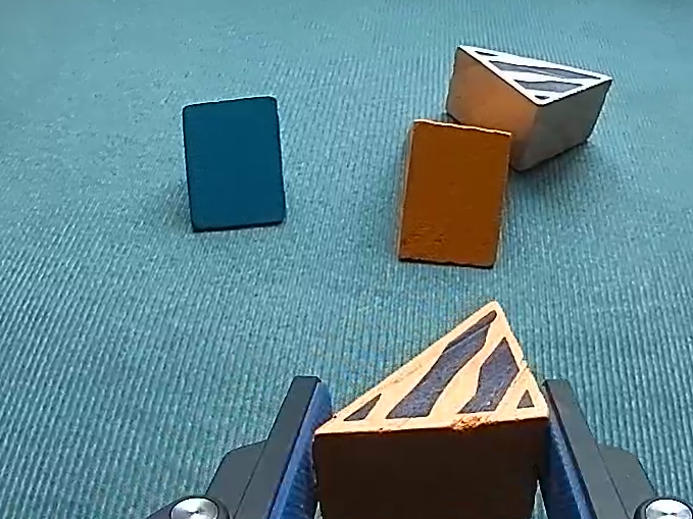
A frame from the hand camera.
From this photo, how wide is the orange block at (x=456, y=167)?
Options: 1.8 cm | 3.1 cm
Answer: 3.1 cm
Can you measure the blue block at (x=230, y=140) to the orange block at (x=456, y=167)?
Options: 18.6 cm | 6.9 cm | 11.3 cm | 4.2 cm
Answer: 6.9 cm
